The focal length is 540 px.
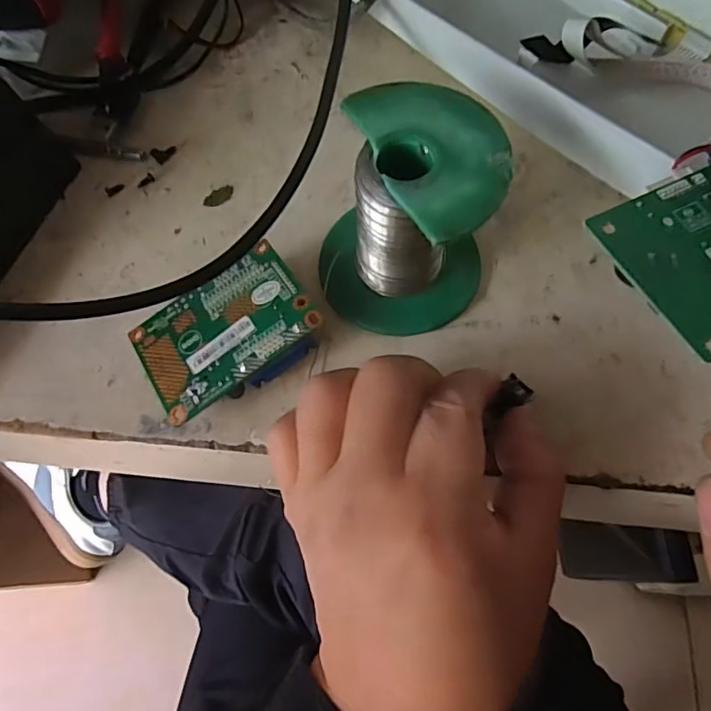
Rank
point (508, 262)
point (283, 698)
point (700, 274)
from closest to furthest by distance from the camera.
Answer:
point (700, 274), point (283, 698), point (508, 262)

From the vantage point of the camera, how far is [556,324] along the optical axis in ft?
0.75

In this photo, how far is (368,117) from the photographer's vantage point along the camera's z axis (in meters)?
0.19

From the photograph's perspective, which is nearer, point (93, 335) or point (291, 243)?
point (93, 335)

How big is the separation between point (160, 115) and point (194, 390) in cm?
15.5

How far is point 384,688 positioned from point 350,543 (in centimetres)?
4.6

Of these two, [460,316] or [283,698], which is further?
[460,316]

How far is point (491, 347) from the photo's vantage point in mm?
224

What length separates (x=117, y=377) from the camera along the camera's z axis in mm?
225

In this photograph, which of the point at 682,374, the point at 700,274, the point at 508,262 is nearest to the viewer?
the point at 700,274

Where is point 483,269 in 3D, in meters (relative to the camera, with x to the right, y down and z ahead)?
(0.056, -0.038, 0.238)

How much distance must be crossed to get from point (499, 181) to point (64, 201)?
20.6 centimetres

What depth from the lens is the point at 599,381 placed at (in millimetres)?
219

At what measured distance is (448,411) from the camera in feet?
0.56

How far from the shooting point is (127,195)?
26.0 cm

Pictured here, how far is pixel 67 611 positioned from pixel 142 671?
16.0 centimetres

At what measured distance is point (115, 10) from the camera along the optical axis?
0.27m

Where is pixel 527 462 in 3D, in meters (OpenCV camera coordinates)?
(0.059, 0.037, 0.186)

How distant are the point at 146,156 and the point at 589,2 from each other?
226 millimetres

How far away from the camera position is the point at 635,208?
0.557ft

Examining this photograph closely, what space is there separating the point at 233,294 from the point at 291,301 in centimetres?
2.6

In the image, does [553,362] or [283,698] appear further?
[553,362]

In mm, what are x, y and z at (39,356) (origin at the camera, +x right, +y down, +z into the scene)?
(-134, 1, 230)
